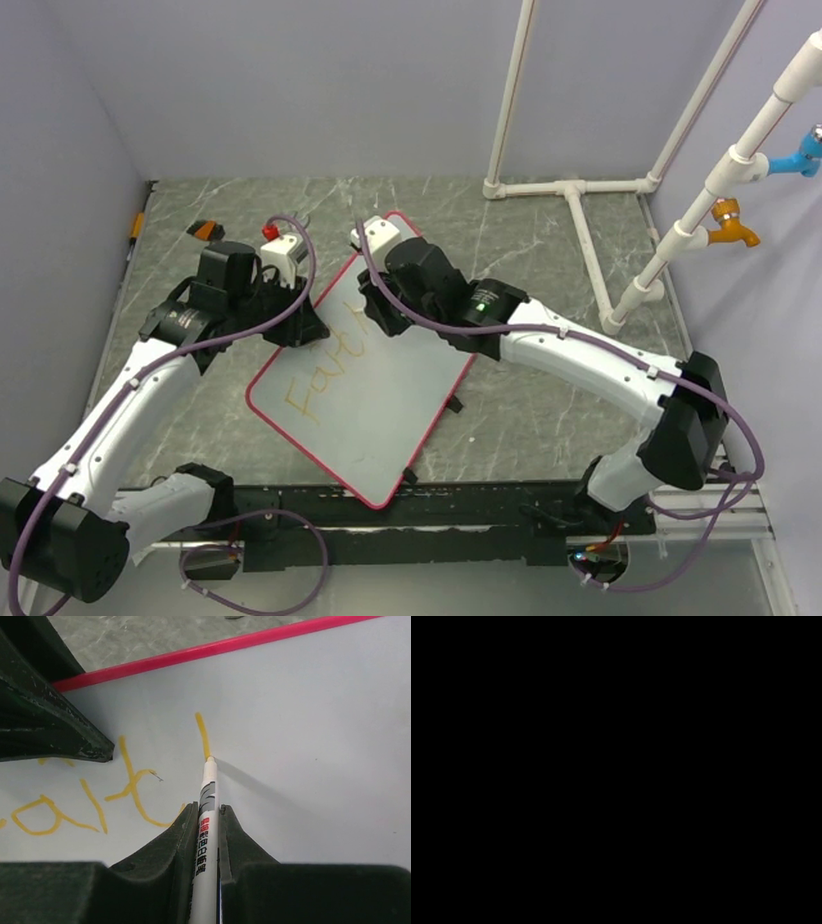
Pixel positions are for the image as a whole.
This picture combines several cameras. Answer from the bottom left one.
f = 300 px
> Range to pixel 130,694 in meters? Roughly is fine.
0.16
> Which is closer to where the photo was taken from, the short yellow upright stroke @ 203,734 or the white marker @ 204,844?
white marker
> What's the distance between the short yellow upright stroke @ 203,734 and the white marker @ 204,844 in meters? Roughly is fine.
0.08
> Which is nearest the camera out of pixel 293,633 and pixel 23,664?
pixel 23,664
> Report the point-to-point distance between pixel 130,694 and pixel 203,626. Measure in meters. Roughly is fine.
0.26
> how far away is pixel 275,699 from pixel 399,862
Measure in meters. Roughly is fine.
0.20
> How far back from pixel 399,862 is pixel 193,633 along the optical axis in meters? Roughly is fine.
0.13
